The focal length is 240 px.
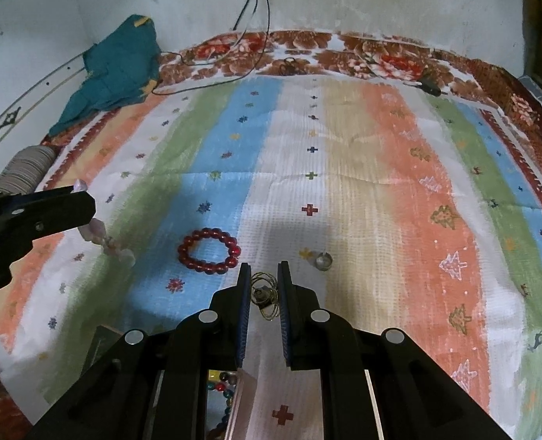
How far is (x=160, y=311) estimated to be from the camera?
23.1 centimetres

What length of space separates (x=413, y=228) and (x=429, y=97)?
46.9 centimetres

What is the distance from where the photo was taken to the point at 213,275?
256 mm

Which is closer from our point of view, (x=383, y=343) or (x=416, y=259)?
(x=383, y=343)

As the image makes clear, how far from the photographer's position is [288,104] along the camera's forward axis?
18.51 inches

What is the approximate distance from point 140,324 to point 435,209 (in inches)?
15.53

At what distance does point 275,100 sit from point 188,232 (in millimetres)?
360

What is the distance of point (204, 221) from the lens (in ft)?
0.99

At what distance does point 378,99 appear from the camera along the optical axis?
0.47m

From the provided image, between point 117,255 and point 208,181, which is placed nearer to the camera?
point 117,255

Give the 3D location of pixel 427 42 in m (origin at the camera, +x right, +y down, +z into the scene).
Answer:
(0.610, -0.677, 0.582)

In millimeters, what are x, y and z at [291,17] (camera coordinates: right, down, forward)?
(79, -747, 655)

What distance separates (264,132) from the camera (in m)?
0.41

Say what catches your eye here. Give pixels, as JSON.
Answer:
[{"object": "red bead bracelet", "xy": [207, 250]}, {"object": "thin gold wire earring", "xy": [264, 297]}, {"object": "striped roll", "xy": [21, 171]}, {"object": "small silver ring", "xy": [323, 260]}]

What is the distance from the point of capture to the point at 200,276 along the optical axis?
0.843ft

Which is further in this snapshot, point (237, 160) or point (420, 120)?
point (420, 120)

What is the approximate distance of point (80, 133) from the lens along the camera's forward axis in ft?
1.82

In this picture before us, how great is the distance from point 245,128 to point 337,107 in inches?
7.73
